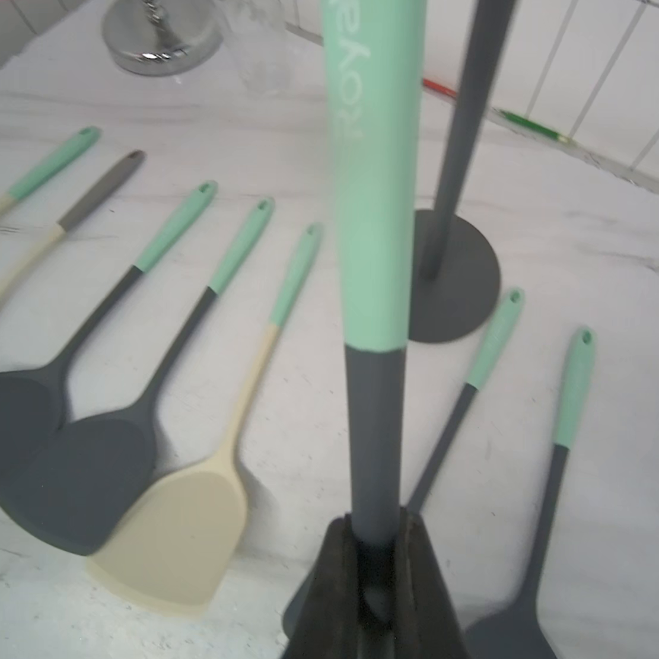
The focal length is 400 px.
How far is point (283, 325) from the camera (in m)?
0.375
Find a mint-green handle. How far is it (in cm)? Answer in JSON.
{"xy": [79, 142], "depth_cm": 45.5}
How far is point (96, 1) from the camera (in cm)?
56.5
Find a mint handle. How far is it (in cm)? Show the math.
Location: (510, 305)
Endpoints: (474, 386), (518, 287)
Span in pixels = sqrt((518 - 474)^2 + (386 - 287)^2) = 108 px
Actual span: about 10.6 cm
Distance from the camera = focal length * actual span / span in pixels = 400 * 10.6 / 108 = 39.3 cm
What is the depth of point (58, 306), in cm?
38.1
